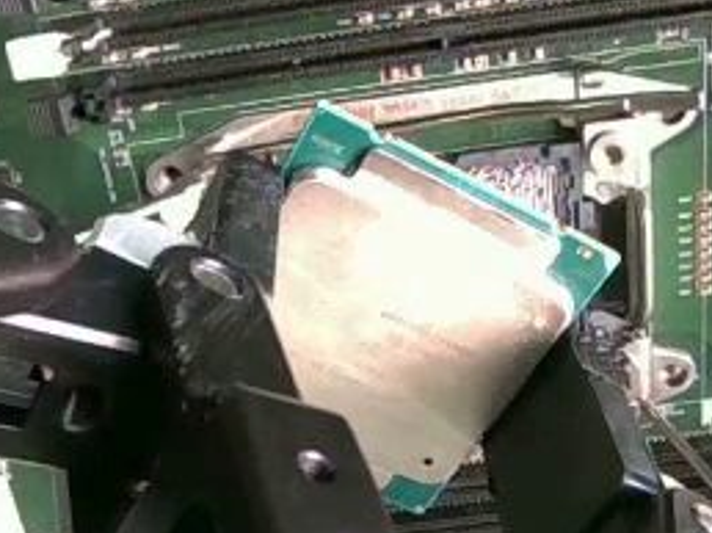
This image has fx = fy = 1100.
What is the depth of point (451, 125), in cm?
20.1
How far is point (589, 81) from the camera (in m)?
0.196
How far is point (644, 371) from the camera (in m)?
0.221
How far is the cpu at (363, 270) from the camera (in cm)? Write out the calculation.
Physical span: about 3.9 cm
Edges: (281, 206), (517, 389)
Span in pixels = sqrt((517 - 281)^2 + (389 - 206)^2) = 299 px
Distance = focal length * physical span / span in pixels = 1100 * 3.9 / 299 = 14.3 cm
